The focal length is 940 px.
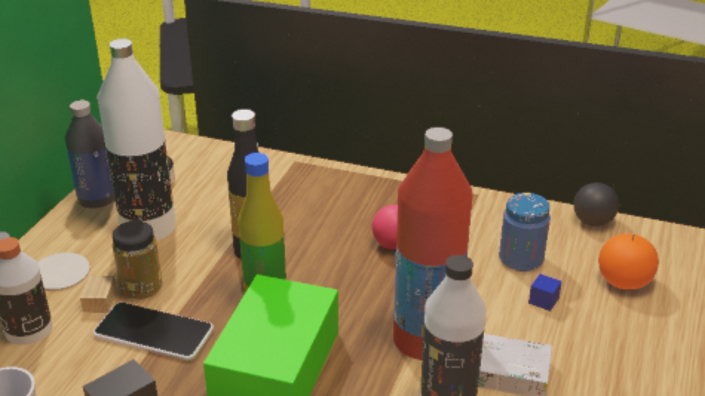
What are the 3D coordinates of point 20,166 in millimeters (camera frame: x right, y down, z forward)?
(-554, -52, 1538)

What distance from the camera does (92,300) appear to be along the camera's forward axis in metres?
1.281

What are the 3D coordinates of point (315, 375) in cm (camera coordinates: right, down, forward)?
(-4.7, 22.4, 117.4)

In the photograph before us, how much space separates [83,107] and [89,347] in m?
0.400

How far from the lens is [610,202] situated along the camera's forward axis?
1.429 metres

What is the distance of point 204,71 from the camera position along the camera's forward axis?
6.229ft

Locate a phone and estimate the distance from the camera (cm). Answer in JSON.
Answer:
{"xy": [153, 331], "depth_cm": 124.9}

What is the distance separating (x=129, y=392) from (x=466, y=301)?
1.313 feet

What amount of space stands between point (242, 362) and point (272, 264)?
0.602 ft

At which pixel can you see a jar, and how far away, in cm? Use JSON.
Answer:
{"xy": [524, 232], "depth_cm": 133.0}

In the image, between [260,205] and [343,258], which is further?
[343,258]

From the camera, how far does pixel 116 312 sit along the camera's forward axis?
1281mm

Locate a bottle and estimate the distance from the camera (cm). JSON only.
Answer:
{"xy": [88, 157], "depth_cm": 145.8}

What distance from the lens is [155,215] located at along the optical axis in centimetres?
141.2

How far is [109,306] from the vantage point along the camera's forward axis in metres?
1.293

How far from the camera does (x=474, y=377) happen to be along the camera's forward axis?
3.629ft

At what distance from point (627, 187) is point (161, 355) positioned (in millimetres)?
920

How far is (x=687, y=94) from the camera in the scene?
1591 millimetres
